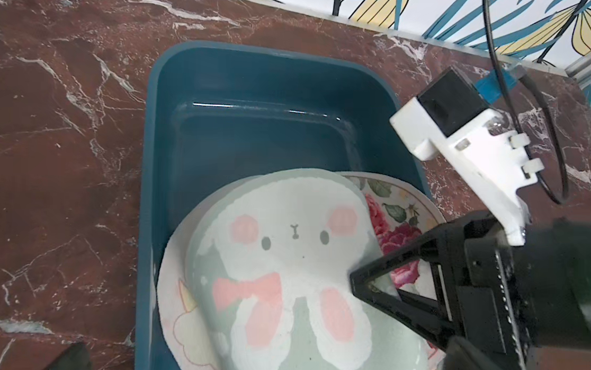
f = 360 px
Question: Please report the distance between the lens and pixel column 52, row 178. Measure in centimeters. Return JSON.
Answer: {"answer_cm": 28.1}

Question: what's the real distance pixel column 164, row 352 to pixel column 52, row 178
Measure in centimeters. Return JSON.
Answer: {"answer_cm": 16.0}

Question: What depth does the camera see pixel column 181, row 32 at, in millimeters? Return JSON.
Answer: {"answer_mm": 391}

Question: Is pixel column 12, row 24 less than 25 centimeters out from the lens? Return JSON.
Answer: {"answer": false}

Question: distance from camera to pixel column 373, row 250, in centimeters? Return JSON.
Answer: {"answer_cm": 26.9}

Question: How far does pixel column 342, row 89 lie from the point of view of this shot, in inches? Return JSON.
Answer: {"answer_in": 15.3}

